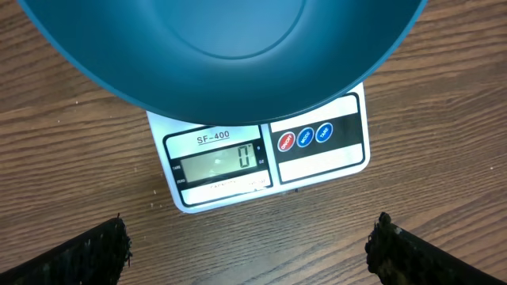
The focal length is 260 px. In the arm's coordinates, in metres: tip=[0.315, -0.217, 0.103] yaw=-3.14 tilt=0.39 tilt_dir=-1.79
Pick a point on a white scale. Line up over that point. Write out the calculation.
White scale: pixel (231, 165)
Where the gripper would land: (241, 179)
Offset right in the image ≈ -0.007 m
Offset up in the image ≈ 0.010 m
Image right, in the arm's axes = (cos(yaw), sin(yaw)) = (cos(-3.14), sin(-3.14)) = (-1.000, -0.002)
Image up, in the arm's axes = (-sin(yaw), cos(yaw)) = (0.002, -1.000)
Move = offset right × image right + offset up × image up = -0.007 × (-1.000, -0.002) + 0.010 × (0.002, -1.000) = (0.007, -0.010) m
New position = tip + move = (0.315, -0.217) + (0.007, -0.010) = (0.322, -0.227) m
Distance to move = √(0.007² + (-0.010)²) = 0.012 m
Already lined up (within 0.02 m)? 0.012 < 0.02, so yes
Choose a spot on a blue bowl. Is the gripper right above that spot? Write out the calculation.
Blue bowl: pixel (224, 62)
Where the gripper would land: (241, 179)
Offset right in the image ≈ -0.012 m
Offset up in the image ≈ 0.081 m
Image right, in the arm's axes = (cos(yaw), sin(yaw)) = (cos(-3.14), sin(-3.14)) = (-1.000, -0.002)
Image up, in the arm's axes = (-sin(yaw), cos(yaw)) = (0.002, -1.000)
Move = offset right × image right + offset up × image up = -0.012 × (-1.000, -0.002) + 0.081 × (0.002, -1.000) = (0.012, -0.081) m
New position = tip + move = (0.315, -0.217) + (0.012, -0.081) = (0.327, -0.298) m
Distance to move = √(0.012² + (-0.081)²) = 0.082 m
Lined up (within 0.02 m)? 0.082 ≥ 0.02, so no
